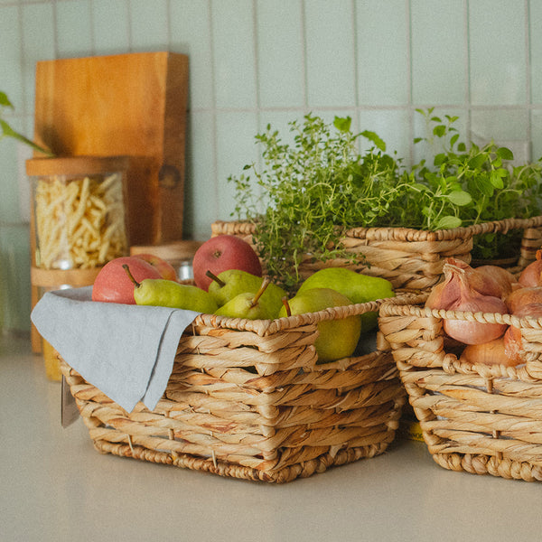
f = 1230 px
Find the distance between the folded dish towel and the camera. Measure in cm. 113.5 cm.
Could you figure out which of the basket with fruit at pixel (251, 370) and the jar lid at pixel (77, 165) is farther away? The jar lid.
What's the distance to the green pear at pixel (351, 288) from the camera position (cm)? 119.8 cm.
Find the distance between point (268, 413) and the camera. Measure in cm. 107.4 cm.
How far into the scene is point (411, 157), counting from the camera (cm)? 141.5 cm.
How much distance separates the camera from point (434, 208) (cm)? 121.2 cm.
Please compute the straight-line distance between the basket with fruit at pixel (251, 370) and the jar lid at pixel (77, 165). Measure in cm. 48.5 cm.
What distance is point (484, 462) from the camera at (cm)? 110.3 cm.
